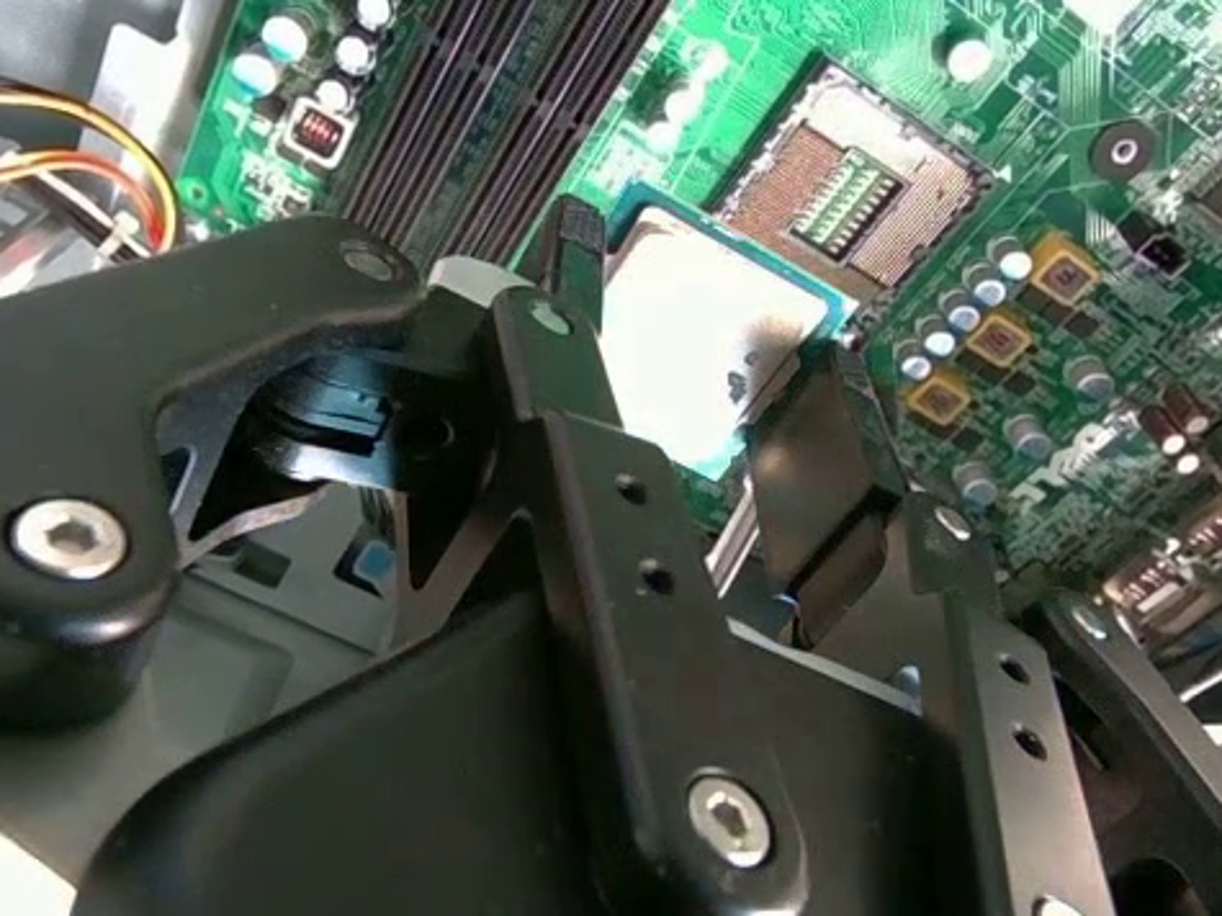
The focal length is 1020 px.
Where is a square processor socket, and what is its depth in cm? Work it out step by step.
Location: (850, 191)
Edge pixels: (768, 135), (930, 245)
Span in the image = sqrt((930 - 768)^2 + (245 - 135)^2) = 196 px
True span: about 4.0 cm
Depth = focal length * true span / span in the image = 1020 * 4.0 / 196 = 20.8 cm
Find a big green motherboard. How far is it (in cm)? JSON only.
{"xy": [963, 114], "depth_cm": 19.2}
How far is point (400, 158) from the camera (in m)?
0.199
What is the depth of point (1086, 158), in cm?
19.5
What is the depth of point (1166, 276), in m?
0.208
